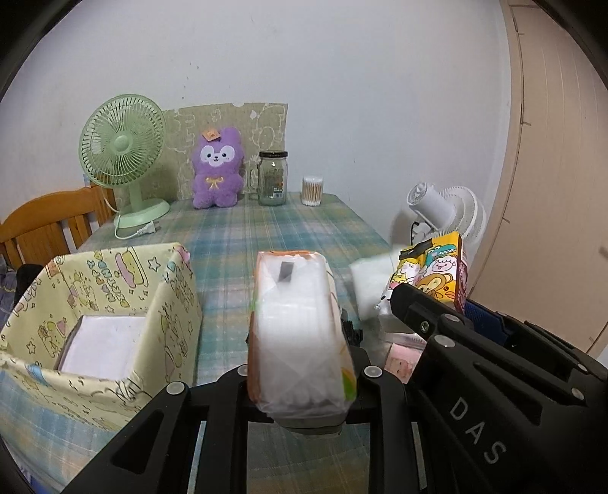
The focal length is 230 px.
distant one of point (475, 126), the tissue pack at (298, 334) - Point (475, 126)
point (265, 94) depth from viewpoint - 20.7 inches
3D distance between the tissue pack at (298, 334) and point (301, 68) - 28.8 inches
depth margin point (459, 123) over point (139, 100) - 14.6 inches
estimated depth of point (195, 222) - 19.0 inches
